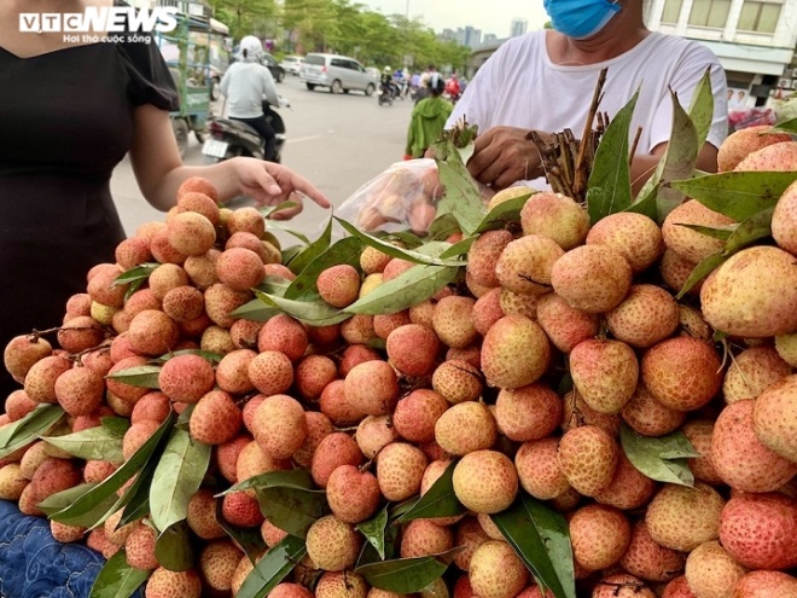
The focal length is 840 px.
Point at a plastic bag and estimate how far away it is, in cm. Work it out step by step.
Location: (400, 198)
Edge pixels: (338, 215), (488, 187)
Size in pixels = √((488 − 338)² + (215 − 187)²) = 153 px
Actual size ≈ 25.0 cm
Distance from the camera = focal length × actual size ÷ size in pixels = 840 × 25.0 ÷ 153 = 137.3 cm
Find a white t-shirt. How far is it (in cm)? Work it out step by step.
Location: (574, 88)
Edge pixels: (463, 93), (726, 83)
Size in pixels = √((726 − 463)² + (93 − 83)²) = 263 px
Actual size ≈ 45.0 cm
Distance from the camera = focal length × actual size ÷ size in pixels = 840 × 45.0 ÷ 263 = 143.7 cm
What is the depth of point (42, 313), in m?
1.36
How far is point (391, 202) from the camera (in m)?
1.37
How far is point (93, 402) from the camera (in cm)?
108.4
